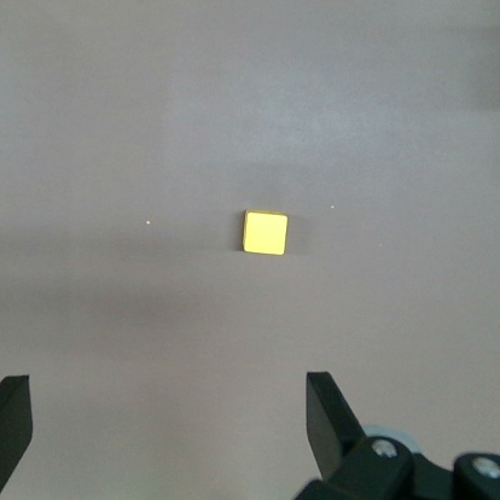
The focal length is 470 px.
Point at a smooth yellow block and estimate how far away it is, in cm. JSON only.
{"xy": [265, 227], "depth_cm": 58.3}
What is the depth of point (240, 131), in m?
0.619
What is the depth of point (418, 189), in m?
0.611
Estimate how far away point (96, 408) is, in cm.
67.1
